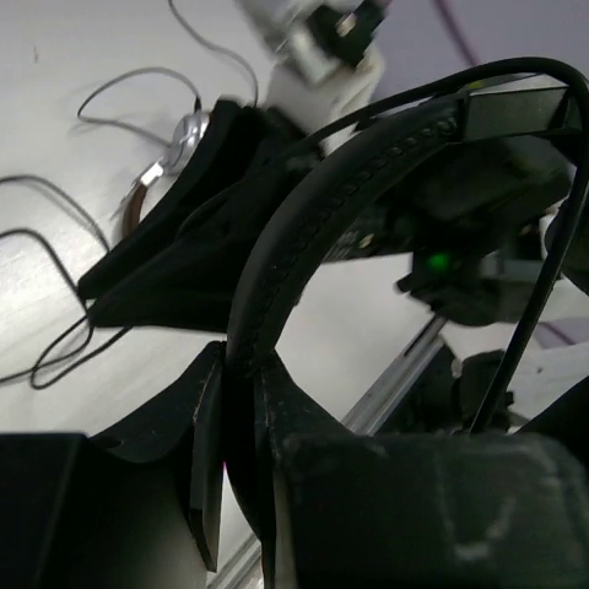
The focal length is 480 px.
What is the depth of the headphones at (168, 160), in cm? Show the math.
Actual size ~ 14.8 cm
Edge pixels: (121, 223), (207, 111)
Size in the image = sqrt((207 - 121)**2 + (223 - 111)**2) = 141 px
Distance from the camera = focal length * actual size / size in the image = 480 * 14.8 / 141 = 50.4 cm
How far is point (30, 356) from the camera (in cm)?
40.5
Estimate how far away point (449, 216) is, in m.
0.25
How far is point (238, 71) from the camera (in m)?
0.63
